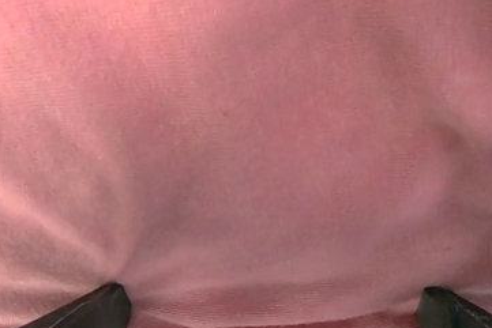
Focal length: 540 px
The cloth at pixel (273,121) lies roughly 6 centimeters from the fingertips.
